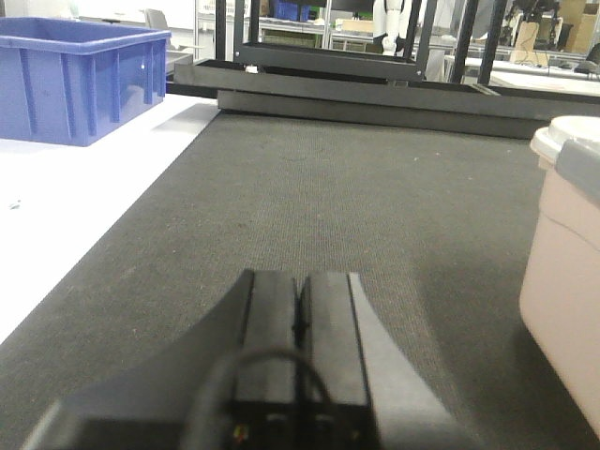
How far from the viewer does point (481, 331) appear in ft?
1.13

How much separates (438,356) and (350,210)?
25.4 centimetres

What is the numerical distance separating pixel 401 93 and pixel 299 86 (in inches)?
8.06

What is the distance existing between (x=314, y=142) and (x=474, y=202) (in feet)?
1.00

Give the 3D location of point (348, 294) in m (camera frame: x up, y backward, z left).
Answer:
(-0.020, -0.103, -0.014)

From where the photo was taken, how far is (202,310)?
0.34m

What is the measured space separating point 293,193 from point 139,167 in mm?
241

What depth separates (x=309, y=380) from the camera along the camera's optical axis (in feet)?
0.26

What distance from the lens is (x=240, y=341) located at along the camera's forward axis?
0.08 m

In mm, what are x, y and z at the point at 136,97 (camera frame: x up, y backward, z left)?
(197, -872, 282)

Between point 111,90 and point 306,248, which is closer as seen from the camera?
point 306,248

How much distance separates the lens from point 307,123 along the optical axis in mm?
920

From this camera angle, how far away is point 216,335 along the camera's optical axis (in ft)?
0.28

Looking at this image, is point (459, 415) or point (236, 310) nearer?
point (236, 310)

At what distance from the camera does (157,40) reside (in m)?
0.90

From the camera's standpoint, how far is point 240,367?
77 millimetres

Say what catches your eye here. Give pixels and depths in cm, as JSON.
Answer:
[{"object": "blue crate", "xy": [80, 79], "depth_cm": 70.5}]

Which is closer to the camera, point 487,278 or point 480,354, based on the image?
point 480,354
